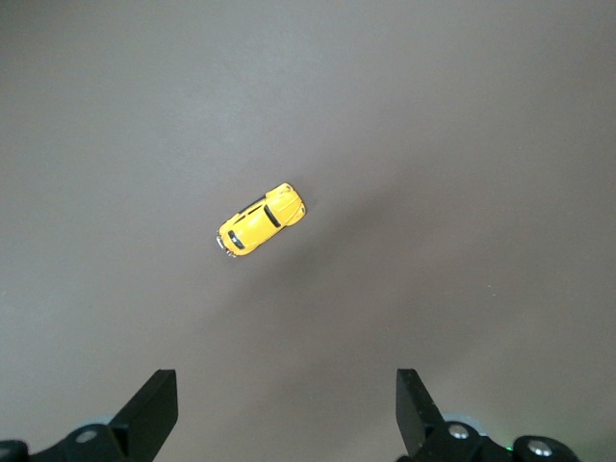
1. Tell me the distance from the viewpoint to the car. (Use "None" if it's out of view.)
about 428 mm
2. Camera distance of point (x=544, y=428)?
about 565 mm
3. Roughly how far is point (x=557, y=127) from point (x=363, y=173) in the actual scene?
about 252 mm
